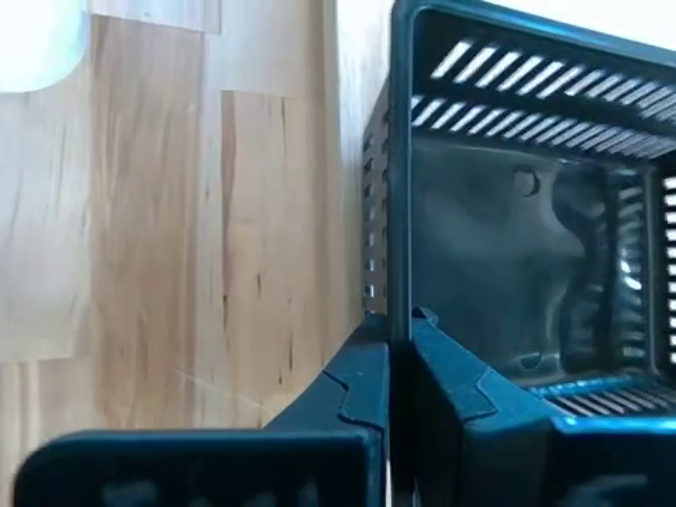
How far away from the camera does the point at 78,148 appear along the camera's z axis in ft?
0.513

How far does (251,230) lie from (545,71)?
0.115 m

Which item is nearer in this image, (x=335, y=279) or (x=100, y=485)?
(x=100, y=485)

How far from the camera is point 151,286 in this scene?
0.539 feet

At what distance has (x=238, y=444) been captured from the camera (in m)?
0.034

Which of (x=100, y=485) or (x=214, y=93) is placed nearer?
(x=100, y=485)

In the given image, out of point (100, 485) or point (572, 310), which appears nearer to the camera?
point (100, 485)

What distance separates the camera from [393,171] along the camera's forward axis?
3.89 inches

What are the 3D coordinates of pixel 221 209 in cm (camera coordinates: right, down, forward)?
(-4.4, -1.7, 17.4)

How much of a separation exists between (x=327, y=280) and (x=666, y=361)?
0.166 metres

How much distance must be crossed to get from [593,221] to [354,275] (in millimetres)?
115

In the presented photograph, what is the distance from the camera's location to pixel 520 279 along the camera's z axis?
191mm

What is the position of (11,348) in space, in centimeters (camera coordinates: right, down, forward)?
(-10.5, 3.1, 14.9)

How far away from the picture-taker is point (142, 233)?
16.4 cm

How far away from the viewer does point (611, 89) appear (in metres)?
0.147

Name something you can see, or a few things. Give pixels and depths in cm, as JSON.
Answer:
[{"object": "black basket", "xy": [595, 211], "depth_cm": 20.7}]

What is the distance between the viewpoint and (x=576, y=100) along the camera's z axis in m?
0.154

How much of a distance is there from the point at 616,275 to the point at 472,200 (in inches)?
3.44
